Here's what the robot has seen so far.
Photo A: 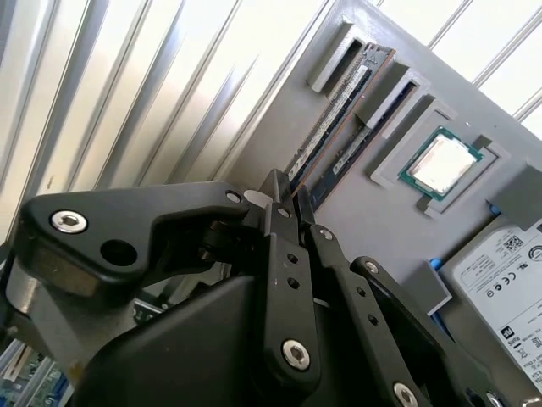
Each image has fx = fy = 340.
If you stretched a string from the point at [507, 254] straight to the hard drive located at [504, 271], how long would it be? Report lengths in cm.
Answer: 1.1cm
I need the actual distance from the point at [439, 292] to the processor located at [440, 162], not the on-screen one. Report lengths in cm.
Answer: 9.0cm
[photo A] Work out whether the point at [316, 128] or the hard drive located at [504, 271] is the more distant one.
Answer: The hard drive located at [504, 271]
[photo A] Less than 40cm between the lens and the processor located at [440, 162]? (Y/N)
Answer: Y
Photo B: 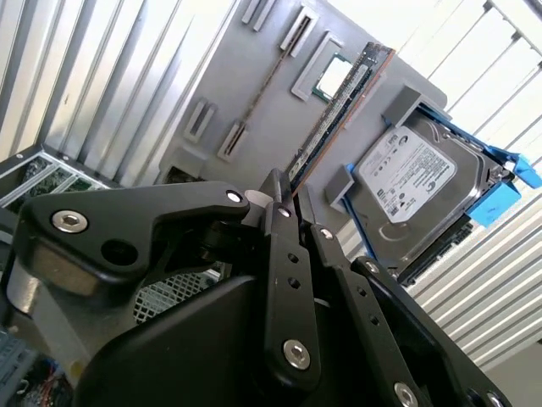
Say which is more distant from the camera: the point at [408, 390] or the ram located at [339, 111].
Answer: The ram located at [339, 111]
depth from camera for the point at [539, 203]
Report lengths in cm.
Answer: 37.3cm
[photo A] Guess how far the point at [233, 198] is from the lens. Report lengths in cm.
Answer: 11.4cm
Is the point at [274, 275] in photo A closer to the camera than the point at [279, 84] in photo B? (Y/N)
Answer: Y
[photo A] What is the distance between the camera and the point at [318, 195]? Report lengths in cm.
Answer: 20.9cm
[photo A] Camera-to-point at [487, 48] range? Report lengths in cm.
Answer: 18.7cm
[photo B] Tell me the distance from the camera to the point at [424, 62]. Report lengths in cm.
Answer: 30.2cm
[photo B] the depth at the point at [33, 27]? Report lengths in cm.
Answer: 28.6cm
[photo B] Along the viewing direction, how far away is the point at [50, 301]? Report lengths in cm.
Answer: 6.4cm
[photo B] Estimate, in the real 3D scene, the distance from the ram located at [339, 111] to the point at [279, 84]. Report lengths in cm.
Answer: 18.3cm
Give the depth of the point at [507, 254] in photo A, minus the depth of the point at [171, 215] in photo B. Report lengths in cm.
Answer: 12.5cm
